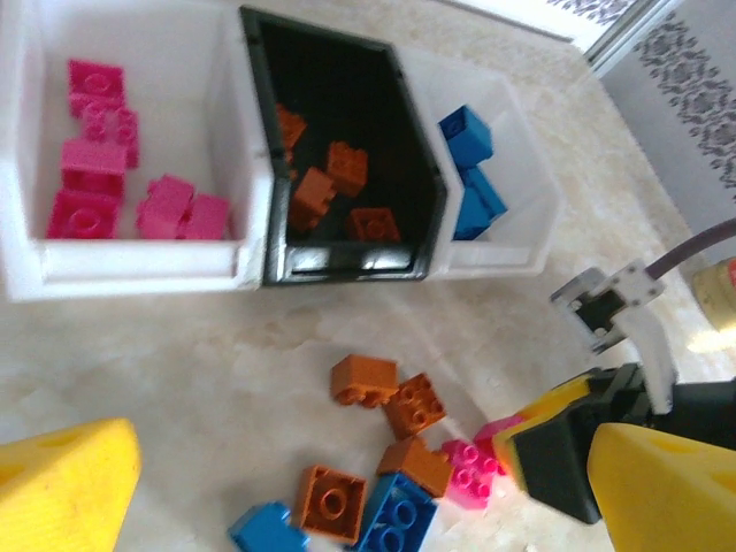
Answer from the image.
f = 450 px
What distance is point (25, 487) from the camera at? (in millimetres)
65 millimetres

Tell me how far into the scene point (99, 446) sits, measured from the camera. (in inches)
3.2 inches

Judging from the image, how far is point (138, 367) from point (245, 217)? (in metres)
0.100 metres

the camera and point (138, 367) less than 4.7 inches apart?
no

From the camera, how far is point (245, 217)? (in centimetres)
25.0 centimetres

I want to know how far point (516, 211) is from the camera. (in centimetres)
39.1 centimetres

